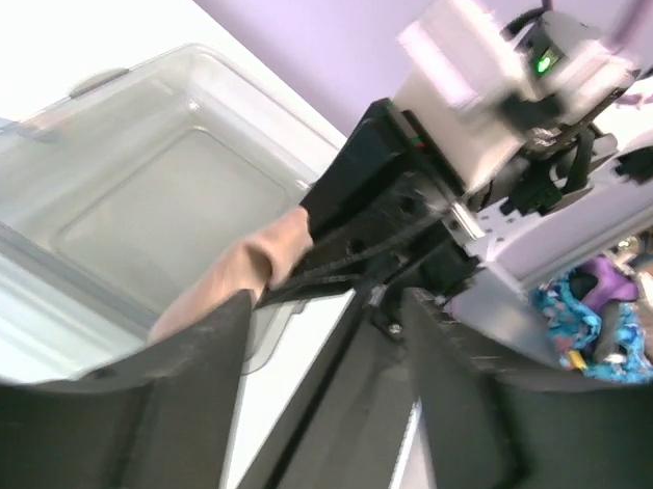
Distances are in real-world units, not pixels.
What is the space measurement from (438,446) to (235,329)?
0.074m

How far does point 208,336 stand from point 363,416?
0.443 m

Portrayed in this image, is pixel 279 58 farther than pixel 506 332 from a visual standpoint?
Yes

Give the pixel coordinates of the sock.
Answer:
(240, 277)

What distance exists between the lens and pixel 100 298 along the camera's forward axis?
35.4 cm

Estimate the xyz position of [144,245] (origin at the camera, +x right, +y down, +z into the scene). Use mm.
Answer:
(-213, 1, 471)

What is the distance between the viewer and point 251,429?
1.365 ft

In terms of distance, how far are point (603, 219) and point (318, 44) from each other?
0.663 m

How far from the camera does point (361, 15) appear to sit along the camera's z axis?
2.536 feet

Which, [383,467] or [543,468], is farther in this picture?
[383,467]

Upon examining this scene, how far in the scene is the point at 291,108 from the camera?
2.096 ft

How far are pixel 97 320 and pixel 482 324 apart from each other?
632 mm

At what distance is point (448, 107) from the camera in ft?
0.545

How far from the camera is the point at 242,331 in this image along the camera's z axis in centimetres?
14.9

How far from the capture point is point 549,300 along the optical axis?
85.5 centimetres

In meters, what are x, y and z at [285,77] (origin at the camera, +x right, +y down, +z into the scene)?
(-0.092, -0.371, 0.898)

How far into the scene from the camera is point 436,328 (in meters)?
0.120

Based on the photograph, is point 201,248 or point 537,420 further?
point 201,248
